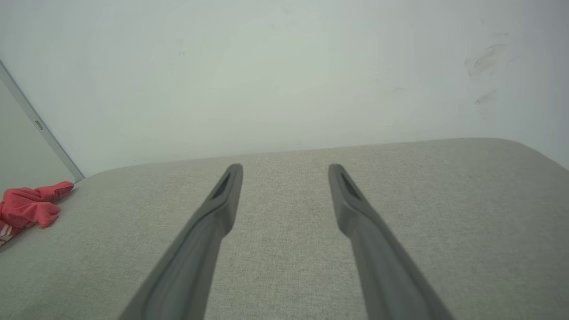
point x=94, y=147 depth from viewpoint (cm):
81.5
estimated depth of point x=122, y=254 (cm):
30.7
point x=130, y=263 depth from viewpoint (cm):
29.1
far object point x=514, y=228 vs point x=332, y=54:
point x=332, y=54
sensor-to-point x=229, y=77 distance (cm):
58.9
point x=355, y=129 z-depth (cm):
60.3
